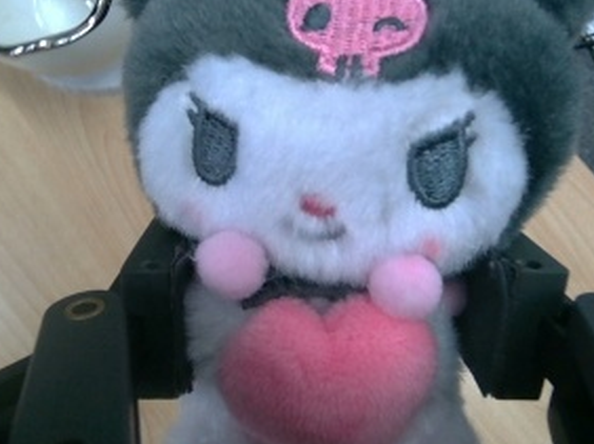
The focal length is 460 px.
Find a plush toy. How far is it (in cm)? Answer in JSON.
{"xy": [352, 95], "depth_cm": 6.4}
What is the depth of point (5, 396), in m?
0.063
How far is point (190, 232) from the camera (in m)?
0.076
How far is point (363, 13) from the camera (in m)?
0.063
